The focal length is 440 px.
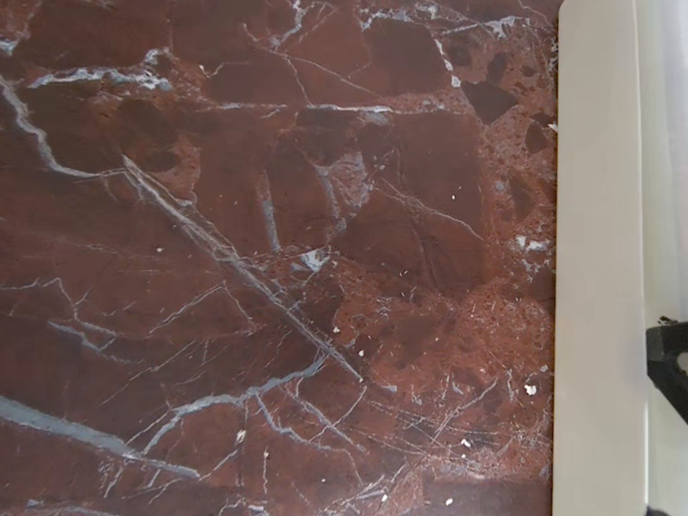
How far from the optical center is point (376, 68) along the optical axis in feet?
0.778

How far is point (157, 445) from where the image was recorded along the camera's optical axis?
0.635ft

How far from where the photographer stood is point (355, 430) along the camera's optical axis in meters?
0.197

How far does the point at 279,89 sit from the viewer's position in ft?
0.759

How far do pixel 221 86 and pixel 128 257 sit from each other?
0.283 feet

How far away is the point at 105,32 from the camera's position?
0.232 m

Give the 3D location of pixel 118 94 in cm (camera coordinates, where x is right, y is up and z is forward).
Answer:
(-9.8, 6.8, 22.6)

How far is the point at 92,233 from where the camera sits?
212 mm

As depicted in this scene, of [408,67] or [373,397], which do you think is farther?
[408,67]

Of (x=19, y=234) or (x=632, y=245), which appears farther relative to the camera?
(x=19, y=234)

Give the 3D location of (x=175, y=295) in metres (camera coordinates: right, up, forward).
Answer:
(-0.071, -0.016, 0.207)

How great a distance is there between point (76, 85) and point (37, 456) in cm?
14.8

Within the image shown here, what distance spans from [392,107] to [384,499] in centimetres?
18.1

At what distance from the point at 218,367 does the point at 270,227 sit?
0.207ft

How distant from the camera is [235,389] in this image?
0.199 meters

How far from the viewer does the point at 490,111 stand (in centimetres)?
23.6

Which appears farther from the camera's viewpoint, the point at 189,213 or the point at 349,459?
the point at 189,213

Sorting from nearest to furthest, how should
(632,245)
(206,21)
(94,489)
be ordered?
(632,245) < (94,489) < (206,21)

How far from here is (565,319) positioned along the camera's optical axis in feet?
0.669

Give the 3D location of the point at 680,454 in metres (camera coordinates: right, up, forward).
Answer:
(0.131, -0.072, 0.144)

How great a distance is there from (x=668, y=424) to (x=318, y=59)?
22.6 cm

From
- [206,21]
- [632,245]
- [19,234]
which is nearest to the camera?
[632,245]

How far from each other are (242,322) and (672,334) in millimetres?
178
